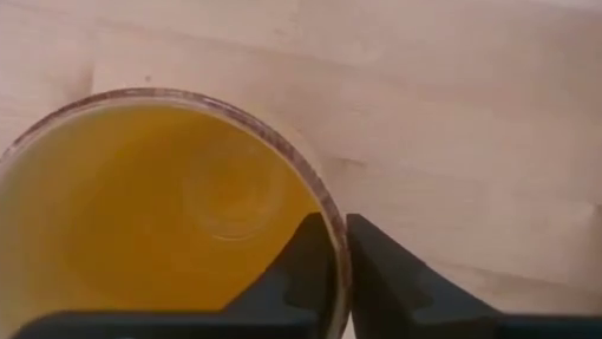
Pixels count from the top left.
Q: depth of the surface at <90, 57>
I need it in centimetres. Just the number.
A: 19.3
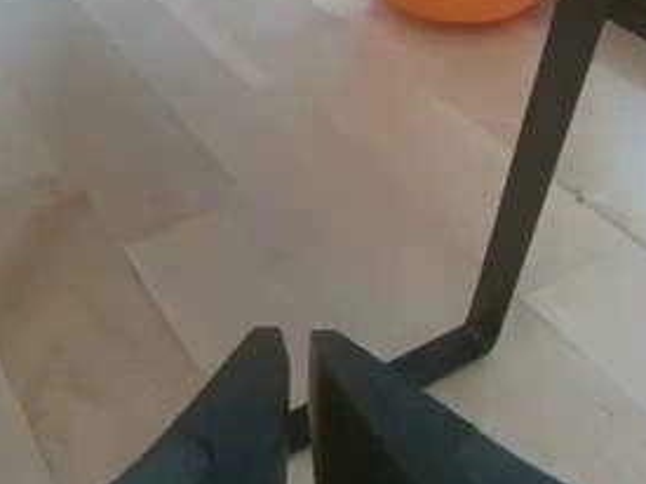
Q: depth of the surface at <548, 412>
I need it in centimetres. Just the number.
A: 21.6
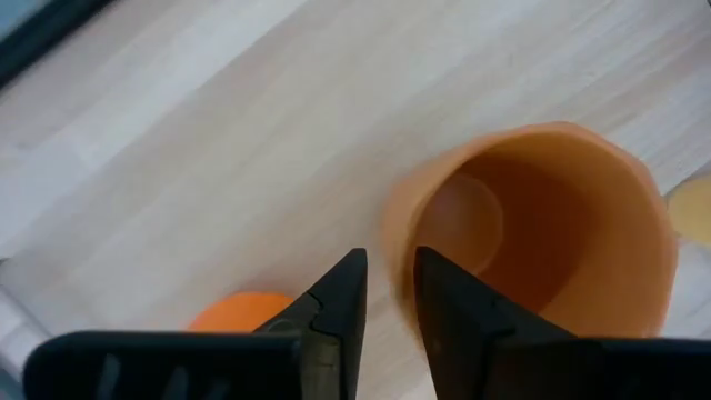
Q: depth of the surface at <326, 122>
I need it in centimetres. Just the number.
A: 19.8
